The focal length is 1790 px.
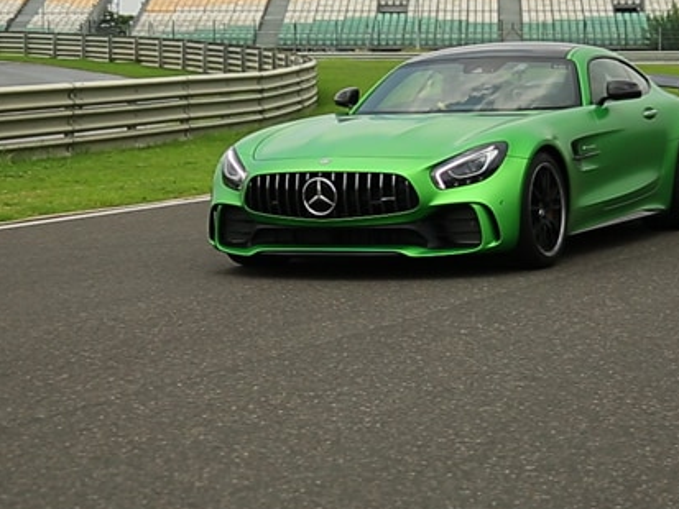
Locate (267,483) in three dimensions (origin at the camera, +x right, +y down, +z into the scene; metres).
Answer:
(-0.20, 0.64, 5.01)

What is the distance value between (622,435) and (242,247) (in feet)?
14.5

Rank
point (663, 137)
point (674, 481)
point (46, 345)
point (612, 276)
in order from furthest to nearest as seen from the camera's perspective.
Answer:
point (663, 137) > point (612, 276) > point (46, 345) > point (674, 481)

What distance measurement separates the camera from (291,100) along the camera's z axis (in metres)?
26.4

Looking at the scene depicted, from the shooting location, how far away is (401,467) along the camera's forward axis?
17.1ft

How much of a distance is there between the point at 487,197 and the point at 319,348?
241cm

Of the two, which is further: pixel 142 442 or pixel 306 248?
pixel 306 248

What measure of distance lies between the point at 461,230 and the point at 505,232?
0.23 m

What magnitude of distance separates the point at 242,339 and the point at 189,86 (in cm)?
1497

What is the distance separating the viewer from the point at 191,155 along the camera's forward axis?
788 inches

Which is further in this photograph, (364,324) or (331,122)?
(331,122)

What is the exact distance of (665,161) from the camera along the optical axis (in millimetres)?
11238

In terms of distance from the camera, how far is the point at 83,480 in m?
5.07

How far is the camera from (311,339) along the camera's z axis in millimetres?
7400

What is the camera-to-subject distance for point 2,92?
61.2 ft

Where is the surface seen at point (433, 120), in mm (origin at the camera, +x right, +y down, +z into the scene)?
(536, -766, 10240)

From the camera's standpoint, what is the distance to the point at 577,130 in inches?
405

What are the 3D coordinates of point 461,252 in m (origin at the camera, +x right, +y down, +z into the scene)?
(0.63, -0.01, 9.29)

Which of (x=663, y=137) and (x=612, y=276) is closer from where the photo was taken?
(x=612, y=276)

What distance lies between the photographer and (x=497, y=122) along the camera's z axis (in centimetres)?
999

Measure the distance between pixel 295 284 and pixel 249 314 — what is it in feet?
3.42

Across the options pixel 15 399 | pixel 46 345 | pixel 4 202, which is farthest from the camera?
pixel 4 202

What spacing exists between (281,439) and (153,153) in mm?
14906
